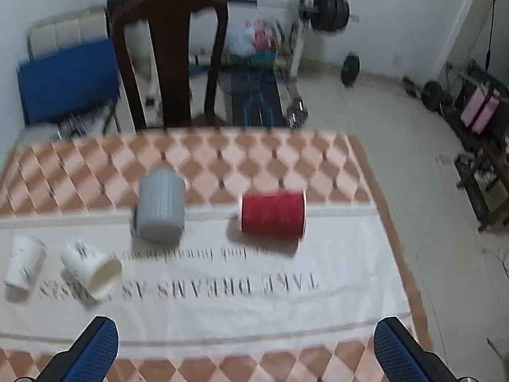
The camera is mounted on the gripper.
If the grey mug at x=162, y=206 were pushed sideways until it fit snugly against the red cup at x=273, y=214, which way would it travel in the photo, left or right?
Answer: right
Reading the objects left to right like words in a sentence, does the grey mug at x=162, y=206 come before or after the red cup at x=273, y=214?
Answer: before
